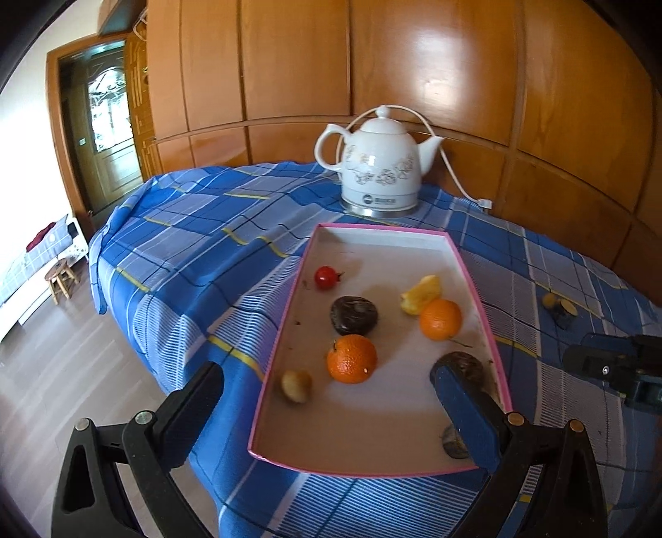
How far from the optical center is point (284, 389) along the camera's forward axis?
0.564 feet

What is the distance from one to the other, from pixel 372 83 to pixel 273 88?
0.980 ft

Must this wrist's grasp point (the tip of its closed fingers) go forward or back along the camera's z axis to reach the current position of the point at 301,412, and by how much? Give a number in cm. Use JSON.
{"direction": "forward", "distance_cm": 4.7}

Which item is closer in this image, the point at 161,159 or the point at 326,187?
the point at 326,187

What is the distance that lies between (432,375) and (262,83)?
81.0 centimetres

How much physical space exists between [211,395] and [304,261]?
0.687 feet

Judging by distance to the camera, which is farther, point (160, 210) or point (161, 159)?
point (161, 159)

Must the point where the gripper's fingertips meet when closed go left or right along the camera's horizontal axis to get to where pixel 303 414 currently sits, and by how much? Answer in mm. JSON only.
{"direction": "left", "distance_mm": 20}

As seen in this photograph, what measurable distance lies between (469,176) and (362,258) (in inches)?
14.56

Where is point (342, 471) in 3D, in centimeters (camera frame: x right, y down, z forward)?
(0.9, 12.6, 14.2)

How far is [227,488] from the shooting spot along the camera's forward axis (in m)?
0.13

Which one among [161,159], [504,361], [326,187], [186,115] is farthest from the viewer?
[161,159]

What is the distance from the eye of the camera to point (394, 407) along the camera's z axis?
0.583 feet

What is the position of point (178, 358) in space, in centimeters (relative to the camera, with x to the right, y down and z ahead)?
(-15.0, 6.9, 21.4)

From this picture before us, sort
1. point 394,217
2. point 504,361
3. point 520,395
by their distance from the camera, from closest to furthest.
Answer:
point 520,395
point 504,361
point 394,217

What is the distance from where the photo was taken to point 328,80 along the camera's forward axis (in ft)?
1.55

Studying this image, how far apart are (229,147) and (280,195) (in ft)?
1.67

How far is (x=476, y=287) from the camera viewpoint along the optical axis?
0.28 meters

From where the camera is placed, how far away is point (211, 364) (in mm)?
95

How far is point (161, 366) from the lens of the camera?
231 millimetres

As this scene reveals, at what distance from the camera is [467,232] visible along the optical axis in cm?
38.1

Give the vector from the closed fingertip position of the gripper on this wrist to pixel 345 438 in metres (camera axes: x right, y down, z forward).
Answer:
(0.012, 0.074, 0.031)

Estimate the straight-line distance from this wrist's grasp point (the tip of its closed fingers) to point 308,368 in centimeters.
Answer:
8.6

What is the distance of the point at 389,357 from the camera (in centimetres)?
21.3

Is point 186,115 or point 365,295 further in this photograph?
point 186,115

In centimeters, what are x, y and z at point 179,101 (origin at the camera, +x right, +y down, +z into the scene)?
(-63.2, -79.0, 71.0)

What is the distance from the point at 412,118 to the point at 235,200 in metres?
0.43
